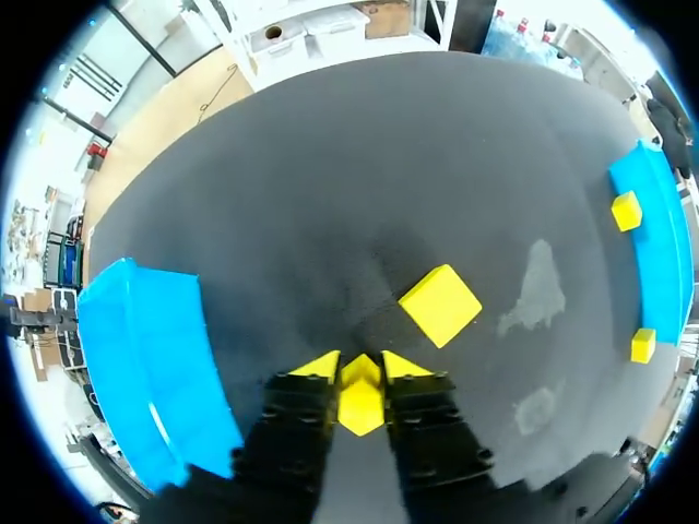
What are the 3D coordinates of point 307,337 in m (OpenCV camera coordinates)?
(-0.033, 0.045, 0.139)

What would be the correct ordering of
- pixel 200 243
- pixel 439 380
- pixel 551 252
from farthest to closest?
pixel 200 243 → pixel 551 252 → pixel 439 380

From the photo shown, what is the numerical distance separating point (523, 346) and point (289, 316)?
16.3cm

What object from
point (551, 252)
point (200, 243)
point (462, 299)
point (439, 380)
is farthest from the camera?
point (200, 243)

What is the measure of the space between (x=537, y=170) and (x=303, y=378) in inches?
8.66

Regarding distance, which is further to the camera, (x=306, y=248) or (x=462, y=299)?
(x=306, y=248)

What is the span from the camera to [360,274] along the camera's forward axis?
140mm

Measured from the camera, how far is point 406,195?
0.14m

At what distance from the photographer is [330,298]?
0.14m

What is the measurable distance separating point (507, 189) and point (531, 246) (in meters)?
0.04

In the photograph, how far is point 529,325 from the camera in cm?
12.6

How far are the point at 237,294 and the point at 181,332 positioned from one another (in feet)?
0.17

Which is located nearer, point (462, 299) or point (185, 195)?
point (462, 299)

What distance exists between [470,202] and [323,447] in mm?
156

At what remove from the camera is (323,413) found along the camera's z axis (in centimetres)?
6.8

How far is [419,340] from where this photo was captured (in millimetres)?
133

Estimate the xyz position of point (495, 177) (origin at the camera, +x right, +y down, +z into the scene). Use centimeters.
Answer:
(10.0, -6.6, 13.9)

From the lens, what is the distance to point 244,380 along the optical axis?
139mm

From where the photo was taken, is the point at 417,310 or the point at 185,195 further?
the point at 185,195

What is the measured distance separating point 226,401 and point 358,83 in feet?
0.95

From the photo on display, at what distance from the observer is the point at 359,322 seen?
0.14 m

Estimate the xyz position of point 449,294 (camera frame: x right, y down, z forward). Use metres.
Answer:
(0.043, 0.013, 0.105)

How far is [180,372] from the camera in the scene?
0.10m
